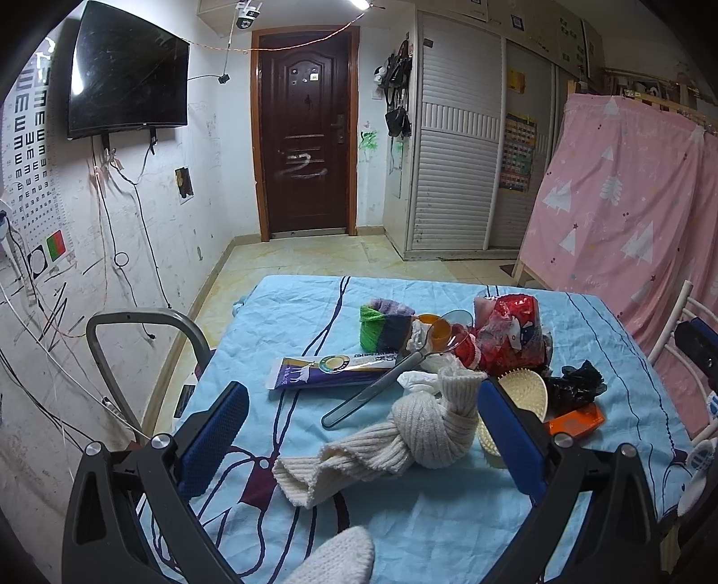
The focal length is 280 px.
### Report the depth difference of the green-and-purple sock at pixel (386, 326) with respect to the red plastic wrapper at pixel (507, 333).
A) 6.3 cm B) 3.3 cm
B

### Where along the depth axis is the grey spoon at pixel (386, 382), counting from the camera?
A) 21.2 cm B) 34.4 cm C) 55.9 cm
A

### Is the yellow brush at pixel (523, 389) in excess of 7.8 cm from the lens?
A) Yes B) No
A

